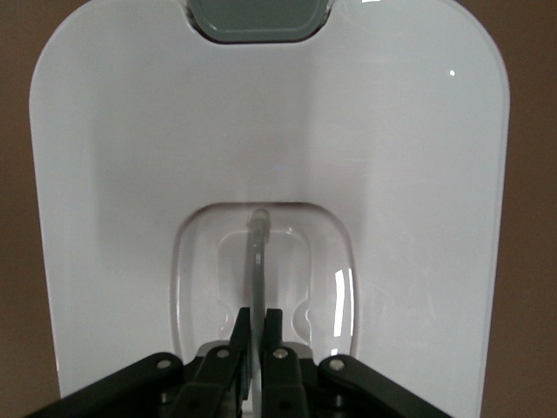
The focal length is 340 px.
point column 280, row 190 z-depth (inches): 6.5
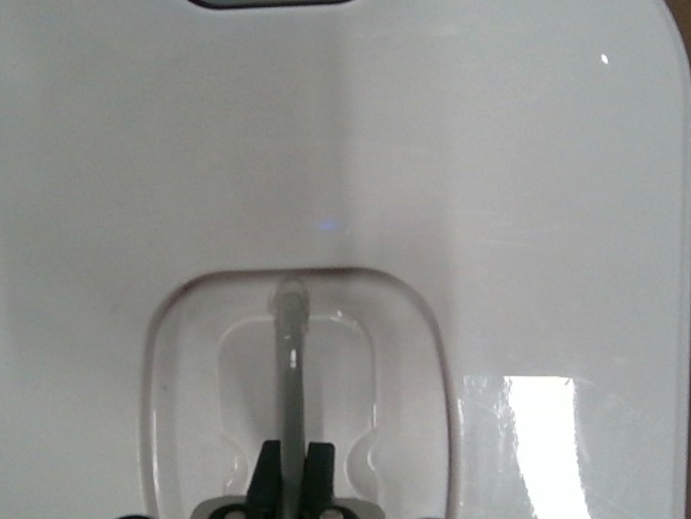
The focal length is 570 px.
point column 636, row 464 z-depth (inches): 6.9
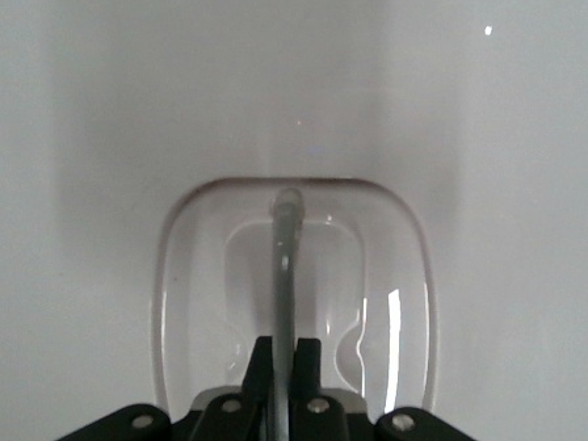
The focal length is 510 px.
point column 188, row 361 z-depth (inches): 7.6
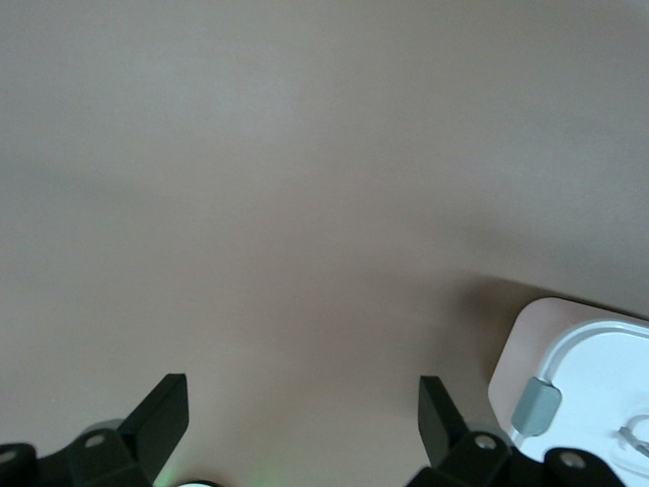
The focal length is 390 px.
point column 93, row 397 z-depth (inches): 24.9
